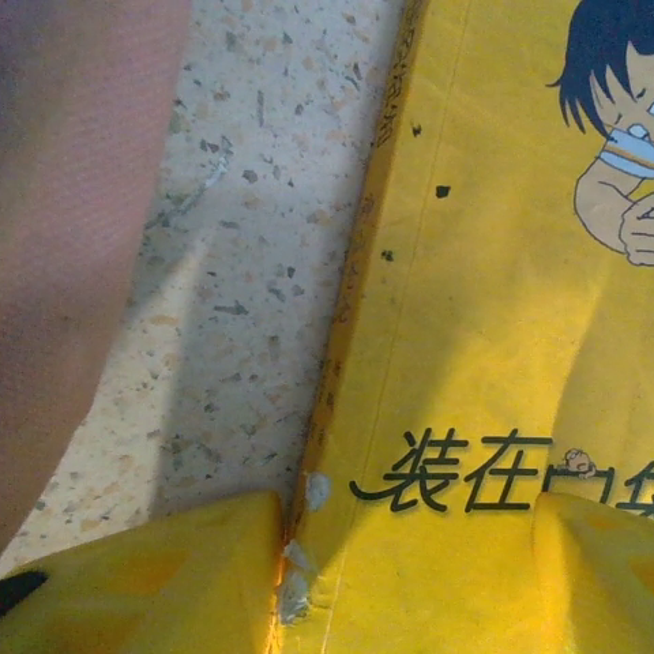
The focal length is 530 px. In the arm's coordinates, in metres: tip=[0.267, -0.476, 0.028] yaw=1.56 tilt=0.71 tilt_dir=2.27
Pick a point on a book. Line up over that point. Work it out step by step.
Book: pixel (585, 307)
Spot straight below the gripper: (406, 521)
Gap right in the picture: about 0.030 m
Gap up in the picture: about 0.038 m
Picture right, in the arm's axes = (cos(yaw), sin(yaw)) = (cos(1.56), sin(1.56)) = (0.011, 1.000)
Picture up, in the arm's axes = (-sin(yaw), cos(yaw)) = (-1.000, 0.011)
Move = gap right * picture right + gap up * picture up = 0.030 * (0.011, 1.000) + 0.038 * (-1.000, 0.011) = (-0.038, 0.030) m
Goal = tip + move = (0.267, -0.476) + (-0.038, 0.030) = (0.229, -0.446) m
Length of the move = sqrt((-0.038)^2 + 0.030^2) = 0.048 m
Lined up before the move (within 0.02 m)? 0.048 >= 0.02, so no
